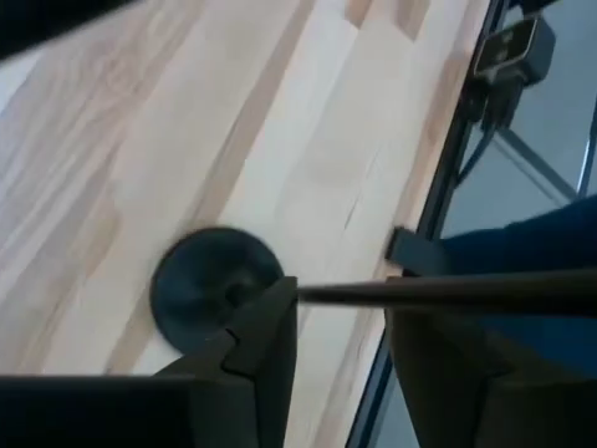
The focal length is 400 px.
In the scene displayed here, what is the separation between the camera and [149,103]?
0.749 feet

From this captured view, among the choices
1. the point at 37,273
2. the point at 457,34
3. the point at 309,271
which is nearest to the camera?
the point at 37,273

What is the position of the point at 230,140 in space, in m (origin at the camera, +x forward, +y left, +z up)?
(0.249, 0.042, 0.051)

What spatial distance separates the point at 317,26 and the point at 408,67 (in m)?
0.086

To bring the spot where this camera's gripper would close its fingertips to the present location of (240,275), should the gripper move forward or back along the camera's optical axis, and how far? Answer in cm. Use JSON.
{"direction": "forward", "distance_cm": 12.8}

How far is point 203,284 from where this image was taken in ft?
0.741

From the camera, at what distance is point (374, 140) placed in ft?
0.990

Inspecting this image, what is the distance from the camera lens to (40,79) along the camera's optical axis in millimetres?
204

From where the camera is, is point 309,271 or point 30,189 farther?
point 309,271

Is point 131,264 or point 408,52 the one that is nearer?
point 131,264

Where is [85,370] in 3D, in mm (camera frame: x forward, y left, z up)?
(199, 105, -72)

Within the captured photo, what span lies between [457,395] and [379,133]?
0.854 feet

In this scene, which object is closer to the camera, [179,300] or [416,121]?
[179,300]

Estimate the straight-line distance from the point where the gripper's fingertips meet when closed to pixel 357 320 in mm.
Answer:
177

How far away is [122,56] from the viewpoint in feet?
0.734

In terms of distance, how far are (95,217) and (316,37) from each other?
192mm

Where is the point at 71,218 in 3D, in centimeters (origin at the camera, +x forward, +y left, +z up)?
(20.4, 11.4, 0.3)

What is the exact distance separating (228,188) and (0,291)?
0.123 m

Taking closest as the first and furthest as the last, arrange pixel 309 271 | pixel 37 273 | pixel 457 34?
pixel 37 273 → pixel 309 271 → pixel 457 34

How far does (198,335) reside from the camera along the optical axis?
22.3 cm

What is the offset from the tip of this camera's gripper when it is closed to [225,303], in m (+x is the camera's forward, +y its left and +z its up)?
(0.122, 0.054, -0.025)

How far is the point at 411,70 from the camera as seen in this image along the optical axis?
12.86 inches

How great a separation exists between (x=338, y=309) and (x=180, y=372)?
0.732 ft

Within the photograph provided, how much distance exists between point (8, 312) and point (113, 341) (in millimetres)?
48

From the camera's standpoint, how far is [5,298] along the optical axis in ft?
0.615

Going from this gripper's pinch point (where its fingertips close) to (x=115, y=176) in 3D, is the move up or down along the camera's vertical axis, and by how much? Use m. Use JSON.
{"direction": "up", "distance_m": 0.045}

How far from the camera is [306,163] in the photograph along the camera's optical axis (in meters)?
0.272
